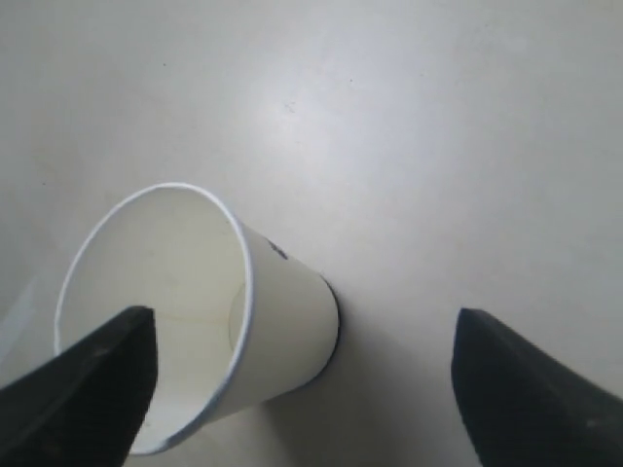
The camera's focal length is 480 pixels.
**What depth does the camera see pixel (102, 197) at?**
0.286 m

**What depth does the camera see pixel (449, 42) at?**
0.211 m

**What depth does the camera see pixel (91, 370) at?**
0.087 m

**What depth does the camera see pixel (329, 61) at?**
0.237 m

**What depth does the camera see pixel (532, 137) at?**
0.184 m

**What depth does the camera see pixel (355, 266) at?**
0.202 m

